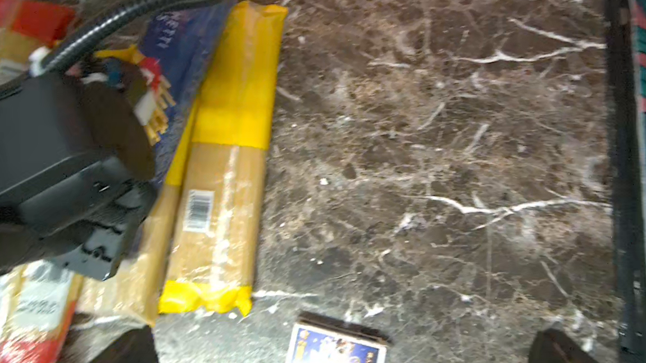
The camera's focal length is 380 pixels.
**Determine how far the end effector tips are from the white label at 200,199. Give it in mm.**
320

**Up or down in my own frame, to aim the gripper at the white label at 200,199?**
down

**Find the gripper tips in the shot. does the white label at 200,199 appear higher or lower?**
higher

